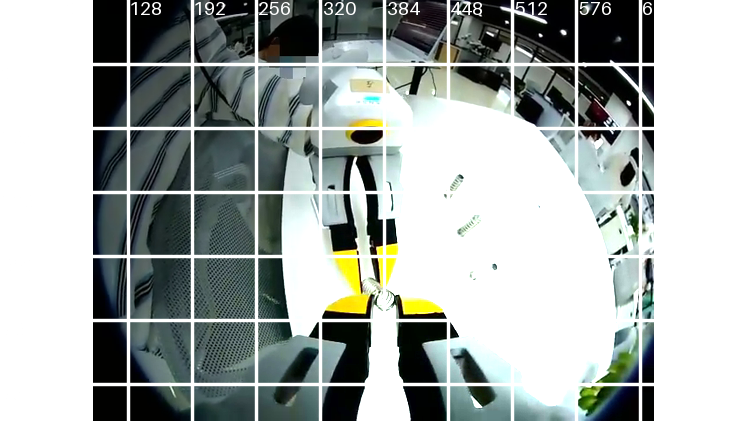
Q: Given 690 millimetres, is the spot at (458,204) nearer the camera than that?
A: Yes.
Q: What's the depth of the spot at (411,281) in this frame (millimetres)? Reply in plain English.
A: Somewhere near 247 millimetres.
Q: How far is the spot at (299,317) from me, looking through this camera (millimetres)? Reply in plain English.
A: It's about 201 millimetres away.
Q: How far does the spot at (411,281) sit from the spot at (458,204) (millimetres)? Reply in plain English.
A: About 170 millimetres, straight-line.
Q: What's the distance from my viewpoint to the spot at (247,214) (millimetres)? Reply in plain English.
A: Around 231 millimetres.
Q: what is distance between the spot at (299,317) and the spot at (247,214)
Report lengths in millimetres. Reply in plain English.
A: Close to 171 millimetres.
